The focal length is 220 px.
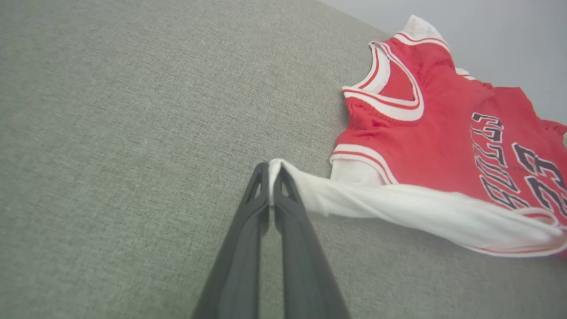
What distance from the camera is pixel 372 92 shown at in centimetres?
22.9

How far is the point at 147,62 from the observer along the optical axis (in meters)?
0.17

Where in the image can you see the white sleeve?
[398,208]

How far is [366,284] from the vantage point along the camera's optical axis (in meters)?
0.14

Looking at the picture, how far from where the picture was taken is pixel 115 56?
0.551 ft

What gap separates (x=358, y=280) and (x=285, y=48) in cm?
21.8

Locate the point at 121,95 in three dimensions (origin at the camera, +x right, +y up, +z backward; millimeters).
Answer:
(-114, 40, -152)

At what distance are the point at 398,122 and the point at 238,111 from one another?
0.15 meters

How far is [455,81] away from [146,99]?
0.35 metres

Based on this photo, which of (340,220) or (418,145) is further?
(418,145)

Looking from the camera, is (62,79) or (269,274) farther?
(62,79)

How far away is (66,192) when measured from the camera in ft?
0.38

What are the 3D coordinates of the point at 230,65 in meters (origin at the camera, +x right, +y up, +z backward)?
(-0.046, 0.077, -0.194)

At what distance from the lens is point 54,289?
0.315 ft

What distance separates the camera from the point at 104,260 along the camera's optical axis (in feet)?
0.35

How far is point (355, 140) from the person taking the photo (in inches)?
7.24

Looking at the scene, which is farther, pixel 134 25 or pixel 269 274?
pixel 134 25

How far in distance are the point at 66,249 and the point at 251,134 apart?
121mm
